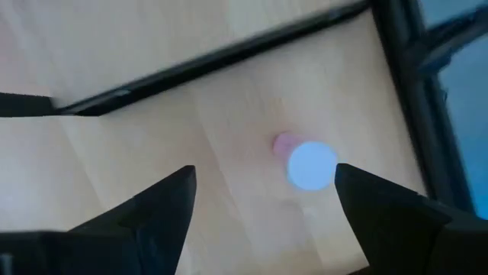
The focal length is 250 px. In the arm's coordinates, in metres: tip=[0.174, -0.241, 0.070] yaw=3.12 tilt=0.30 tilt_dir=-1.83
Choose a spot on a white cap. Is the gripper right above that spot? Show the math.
White cap: at (306, 162)
Spot straight below the gripper: (250, 153)
Gap right in the picture ≈ 0.024 m
Gap up in the picture ≈ 0.004 m
Picture right, in the arm's axes = (cos(yaw), sin(yaw)) = (cos(3.12), sin(3.12)) = (-1.000, 0.022)
Picture up, in the arm's axes = (-sin(yaw), cos(yaw)) = (-0.022, -1.000)
Move = gap right × picture right + gap up × picture up = 0.024 × (-1.000, 0.022) + 0.004 × (-0.022, -1.000) = (-0.024, -0.003) m
Goal = tip + move = (0.174, -0.241) + (-0.024, -0.003) = (0.150, -0.244) m
Length of the move = √((-0.024)² + (-0.003)²) = 0.024 m
Lined up (within 0.02 m)? 0.024 ≥ 0.02, so no
